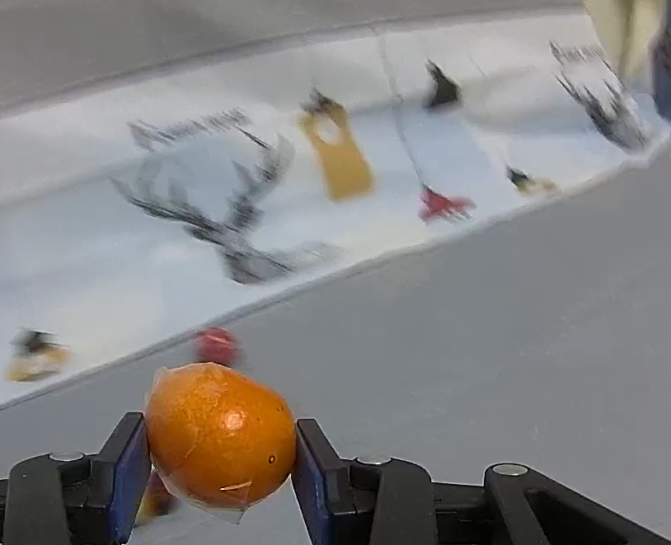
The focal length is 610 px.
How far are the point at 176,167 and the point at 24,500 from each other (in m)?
0.572

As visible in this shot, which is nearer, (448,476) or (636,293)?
(448,476)

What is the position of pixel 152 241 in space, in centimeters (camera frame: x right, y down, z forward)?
(-18.5, -3.2, 60.9)

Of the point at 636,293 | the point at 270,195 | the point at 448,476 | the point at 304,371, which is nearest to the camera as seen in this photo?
the point at 448,476

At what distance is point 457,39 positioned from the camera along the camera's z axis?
74.4cm

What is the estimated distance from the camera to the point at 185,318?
0.556m

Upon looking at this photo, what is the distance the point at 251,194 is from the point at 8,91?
27.7cm

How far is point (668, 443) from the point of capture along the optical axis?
36.2cm

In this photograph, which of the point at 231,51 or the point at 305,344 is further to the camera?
the point at 231,51

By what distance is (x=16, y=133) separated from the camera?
0.540 metres

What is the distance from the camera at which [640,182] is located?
0.745m

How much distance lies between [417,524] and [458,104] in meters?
0.730

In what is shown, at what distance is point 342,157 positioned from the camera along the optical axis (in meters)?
0.691

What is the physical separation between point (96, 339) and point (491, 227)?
0.429 metres

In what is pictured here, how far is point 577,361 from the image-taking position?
1.480ft

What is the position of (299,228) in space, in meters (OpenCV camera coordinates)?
(-0.038, -0.047, 0.662)

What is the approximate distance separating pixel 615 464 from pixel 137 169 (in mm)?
506

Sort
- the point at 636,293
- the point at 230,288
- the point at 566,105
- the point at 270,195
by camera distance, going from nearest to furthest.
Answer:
the point at 636,293
the point at 230,288
the point at 270,195
the point at 566,105

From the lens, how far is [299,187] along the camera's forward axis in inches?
26.37

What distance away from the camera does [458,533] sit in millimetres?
94

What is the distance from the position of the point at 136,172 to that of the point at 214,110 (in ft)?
0.353

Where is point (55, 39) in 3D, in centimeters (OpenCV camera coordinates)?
(-27.4, -24.0, 54.7)

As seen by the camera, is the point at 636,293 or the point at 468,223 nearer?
the point at 636,293
